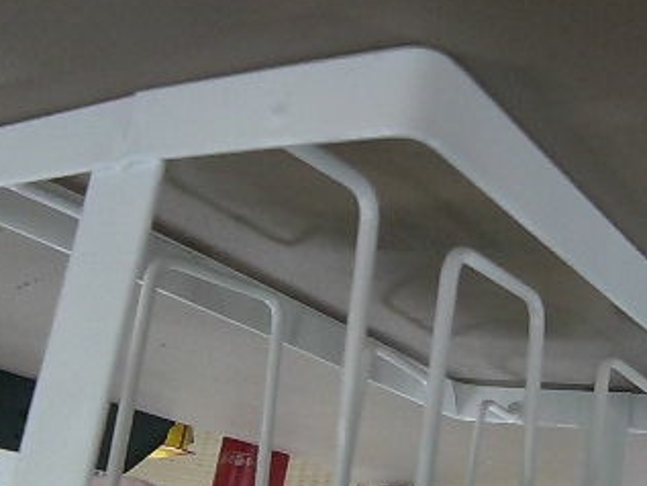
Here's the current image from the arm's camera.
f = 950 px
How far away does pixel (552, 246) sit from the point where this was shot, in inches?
7 in
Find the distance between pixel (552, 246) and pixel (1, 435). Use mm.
507 mm
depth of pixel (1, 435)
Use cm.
60 cm
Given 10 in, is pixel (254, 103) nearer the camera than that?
Yes
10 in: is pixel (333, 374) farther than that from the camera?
Yes
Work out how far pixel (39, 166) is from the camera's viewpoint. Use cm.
20 cm
